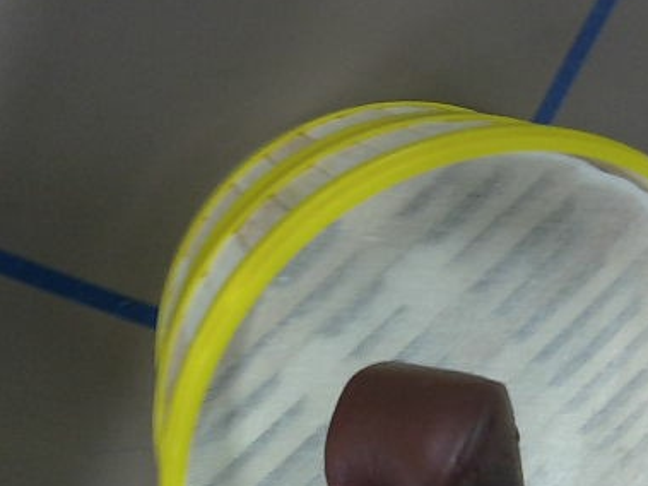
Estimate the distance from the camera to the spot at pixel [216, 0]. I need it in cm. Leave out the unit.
32.9

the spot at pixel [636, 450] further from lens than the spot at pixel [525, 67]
No

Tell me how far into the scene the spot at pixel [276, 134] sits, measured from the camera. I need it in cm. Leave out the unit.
34.7

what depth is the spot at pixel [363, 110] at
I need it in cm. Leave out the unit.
34.7

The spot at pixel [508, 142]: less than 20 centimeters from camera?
No

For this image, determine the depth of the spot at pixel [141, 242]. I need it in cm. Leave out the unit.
34.3

